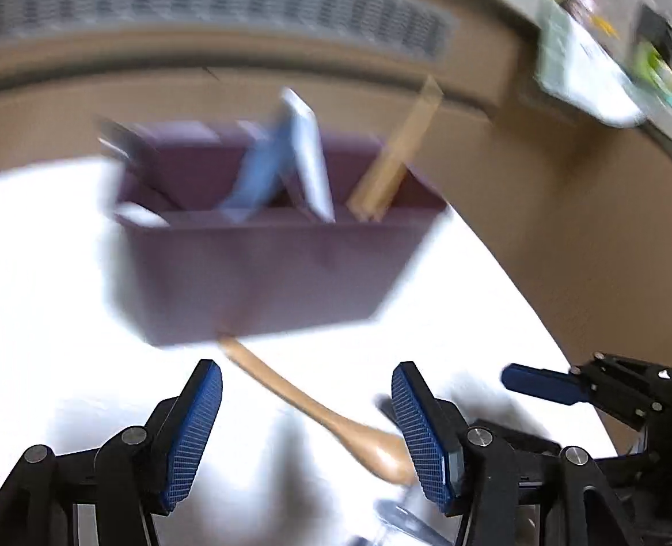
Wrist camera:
Operator: the depth at the surface at <22, 239> (mm)? No need to be exact. Return JSON.
Robot: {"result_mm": 210}
Operator: Tell me how far it is between the surface at <154, 492> and the surface at <565, 414>. I need it in mm. No need to be exact. Return JSON.
Robot: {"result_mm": 326}
Operator: How far is the surface at <426, 227> away from the surface at <151, 304> (mm)? No need to be exact. Return JSON.
Robot: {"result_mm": 155}
Operator: Measured from the camera, is the surface at <426, 227> farther than the surface at <154, 492>? Return JSON.
Robot: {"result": true}
